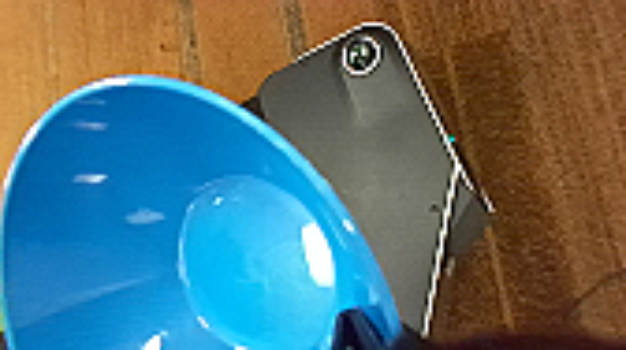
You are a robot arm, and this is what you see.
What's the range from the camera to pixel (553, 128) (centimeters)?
I'd say 63.0 centimeters.
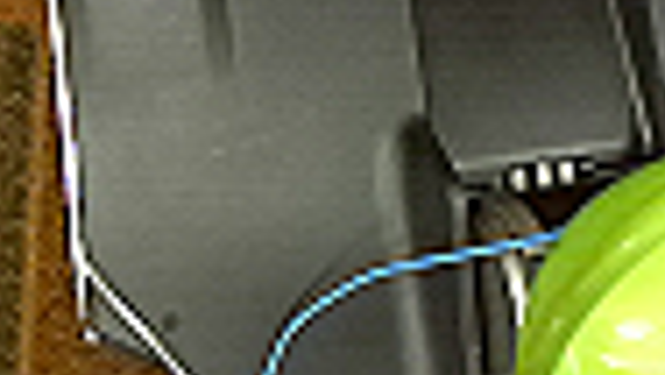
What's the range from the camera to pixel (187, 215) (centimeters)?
I'd say 40.5 centimeters.
